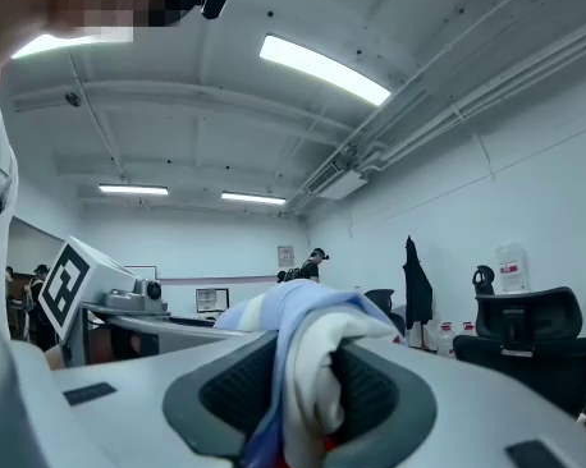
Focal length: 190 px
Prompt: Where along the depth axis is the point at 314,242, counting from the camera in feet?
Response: 15.9 feet

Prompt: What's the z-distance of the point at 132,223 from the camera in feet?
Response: 11.0 feet

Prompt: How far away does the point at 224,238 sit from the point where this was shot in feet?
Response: 13.4 feet

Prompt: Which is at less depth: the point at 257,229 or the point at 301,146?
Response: The point at 301,146

